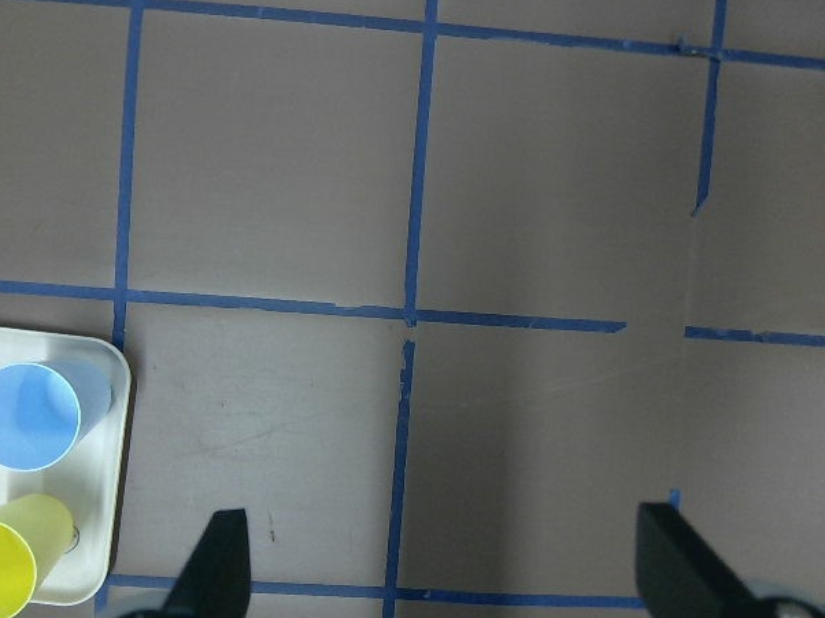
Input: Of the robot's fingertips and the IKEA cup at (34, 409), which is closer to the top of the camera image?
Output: The IKEA cup at (34, 409) is closer to the top edge than the robot's fingertips.
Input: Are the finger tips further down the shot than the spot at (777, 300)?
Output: Yes.
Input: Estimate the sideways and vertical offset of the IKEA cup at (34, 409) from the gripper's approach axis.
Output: Move 0.276 meters left and 0.062 meters down.
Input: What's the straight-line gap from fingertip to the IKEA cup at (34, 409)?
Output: About 0.415 meters from the IKEA cup at (34, 409).
